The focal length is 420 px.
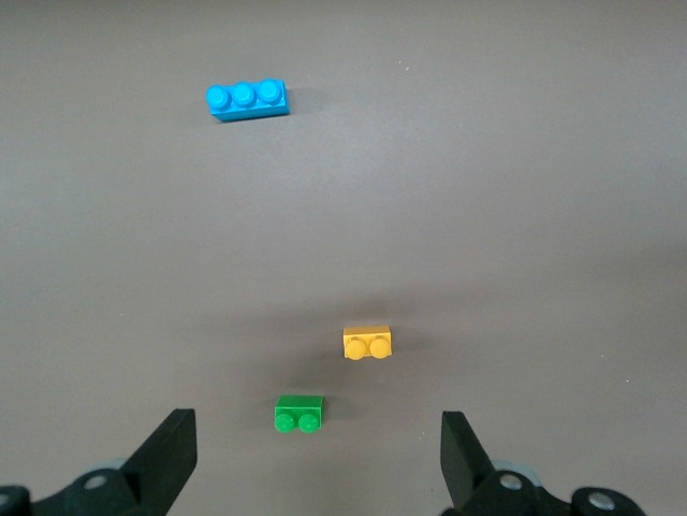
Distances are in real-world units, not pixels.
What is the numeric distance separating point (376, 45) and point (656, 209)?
433 millimetres

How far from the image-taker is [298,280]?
57.4 centimetres

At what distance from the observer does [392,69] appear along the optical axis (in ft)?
1.743

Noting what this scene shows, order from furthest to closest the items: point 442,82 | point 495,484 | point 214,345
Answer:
point 214,345 > point 442,82 > point 495,484

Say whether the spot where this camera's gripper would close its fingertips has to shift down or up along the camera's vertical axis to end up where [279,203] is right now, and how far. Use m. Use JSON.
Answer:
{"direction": "up", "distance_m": 0.141}

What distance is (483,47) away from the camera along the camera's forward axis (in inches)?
20.74

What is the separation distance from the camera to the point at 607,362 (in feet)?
1.927

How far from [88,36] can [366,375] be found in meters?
0.581

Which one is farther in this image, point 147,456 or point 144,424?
point 144,424

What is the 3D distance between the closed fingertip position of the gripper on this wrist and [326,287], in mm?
413

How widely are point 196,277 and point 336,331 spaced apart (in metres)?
0.207

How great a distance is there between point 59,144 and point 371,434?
589 millimetres

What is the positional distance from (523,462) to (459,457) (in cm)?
58.7

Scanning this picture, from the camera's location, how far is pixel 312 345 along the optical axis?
0.588 m

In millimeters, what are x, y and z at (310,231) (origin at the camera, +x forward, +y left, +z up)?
(564, 49, 42)

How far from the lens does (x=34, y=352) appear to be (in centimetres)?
59.2

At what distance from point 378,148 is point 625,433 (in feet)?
1.785

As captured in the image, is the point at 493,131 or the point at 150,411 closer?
the point at 493,131

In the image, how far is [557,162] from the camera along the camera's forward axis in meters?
0.549

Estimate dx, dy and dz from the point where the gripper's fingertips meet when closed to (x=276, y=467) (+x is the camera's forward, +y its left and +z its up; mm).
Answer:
(453, 95, -242)

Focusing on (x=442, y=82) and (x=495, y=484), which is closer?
(x=495, y=484)

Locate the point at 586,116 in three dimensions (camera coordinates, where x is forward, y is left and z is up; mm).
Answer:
(540, -314, 191)

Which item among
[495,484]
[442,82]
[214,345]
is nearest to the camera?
[495,484]

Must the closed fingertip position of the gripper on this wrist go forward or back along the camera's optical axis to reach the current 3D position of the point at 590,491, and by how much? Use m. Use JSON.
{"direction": "back", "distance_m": 0.063}

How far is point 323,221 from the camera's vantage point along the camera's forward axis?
562 mm

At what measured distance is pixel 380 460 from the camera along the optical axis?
0.614 m

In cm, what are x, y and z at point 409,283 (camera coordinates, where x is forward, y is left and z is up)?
(57.4, -8.6, -2.8)
